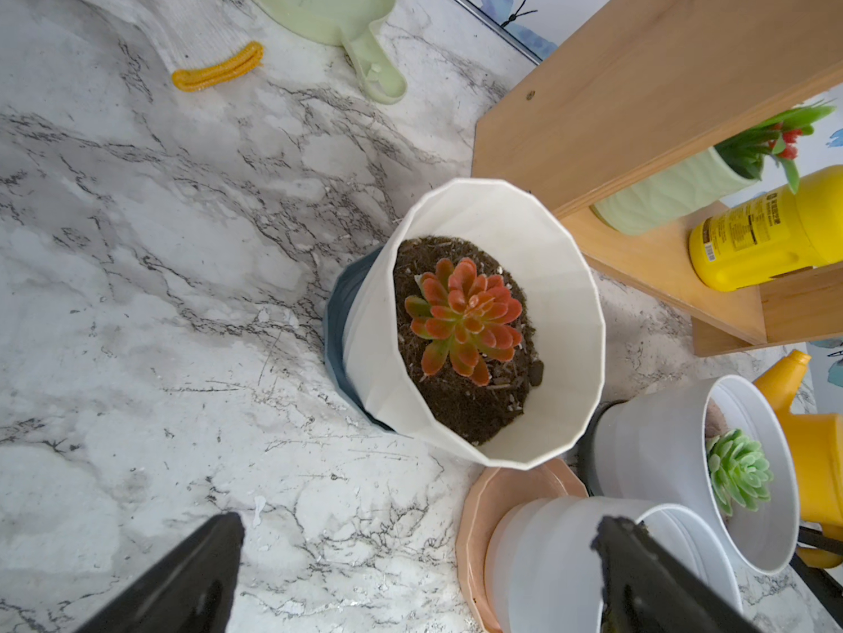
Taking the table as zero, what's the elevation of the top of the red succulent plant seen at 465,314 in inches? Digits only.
4.5

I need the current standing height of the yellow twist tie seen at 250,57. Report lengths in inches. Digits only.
0.7

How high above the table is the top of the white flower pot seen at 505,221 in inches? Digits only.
4.8

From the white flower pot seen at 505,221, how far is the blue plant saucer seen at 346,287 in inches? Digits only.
4.5

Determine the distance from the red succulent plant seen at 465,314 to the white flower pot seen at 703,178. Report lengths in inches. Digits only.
8.0

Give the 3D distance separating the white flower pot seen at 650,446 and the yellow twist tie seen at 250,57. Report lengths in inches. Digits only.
16.1

